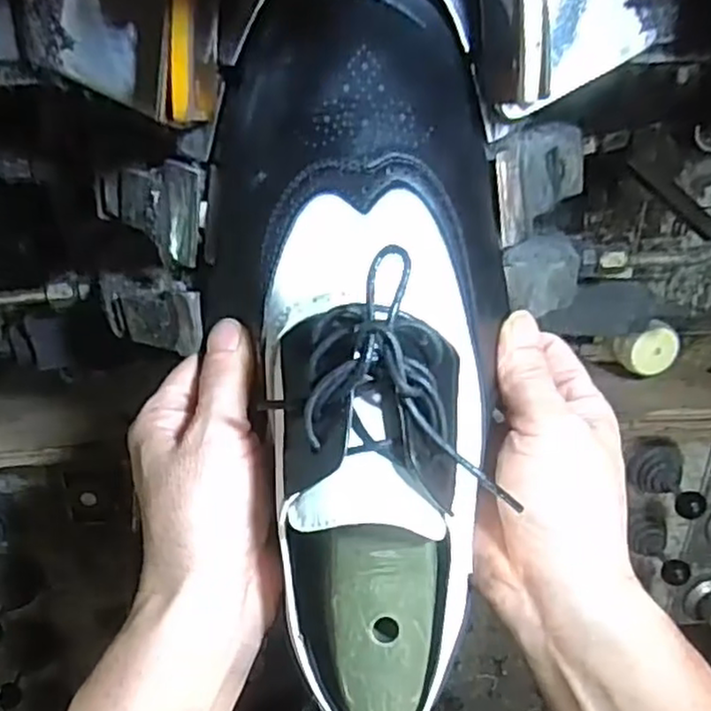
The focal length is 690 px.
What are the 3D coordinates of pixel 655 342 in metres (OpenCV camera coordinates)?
(0.233, 0.002, 0.581)

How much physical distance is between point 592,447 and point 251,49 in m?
0.204

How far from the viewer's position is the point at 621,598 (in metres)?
0.265

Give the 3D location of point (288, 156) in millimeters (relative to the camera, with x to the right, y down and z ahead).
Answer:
(-27, -69, 291)

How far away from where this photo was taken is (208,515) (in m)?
0.247

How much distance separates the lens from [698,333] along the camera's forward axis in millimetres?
848

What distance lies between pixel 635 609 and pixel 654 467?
1.105ft

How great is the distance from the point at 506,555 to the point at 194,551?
12.8 centimetres

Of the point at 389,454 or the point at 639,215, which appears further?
the point at 639,215

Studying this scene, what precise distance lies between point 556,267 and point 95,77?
0.736 ft

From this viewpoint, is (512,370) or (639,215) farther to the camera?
(639,215)

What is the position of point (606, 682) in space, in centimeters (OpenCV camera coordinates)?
(10.0, 13.1, 25.8)

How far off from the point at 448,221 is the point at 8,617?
531mm

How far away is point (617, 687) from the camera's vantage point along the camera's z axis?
25.6 centimetres

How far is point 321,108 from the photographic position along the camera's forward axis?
0.288 meters

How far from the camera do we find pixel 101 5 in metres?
0.289

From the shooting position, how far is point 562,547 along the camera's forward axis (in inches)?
10.29

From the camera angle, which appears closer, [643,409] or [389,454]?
[389,454]

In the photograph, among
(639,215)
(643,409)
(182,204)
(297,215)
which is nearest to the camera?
(297,215)

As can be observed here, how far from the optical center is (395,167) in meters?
0.283

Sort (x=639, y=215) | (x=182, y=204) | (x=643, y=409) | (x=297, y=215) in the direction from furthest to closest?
(x=639, y=215)
(x=643, y=409)
(x=182, y=204)
(x=297, y=215)

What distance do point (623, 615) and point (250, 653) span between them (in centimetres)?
15.0

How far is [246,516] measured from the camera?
9.92 inches
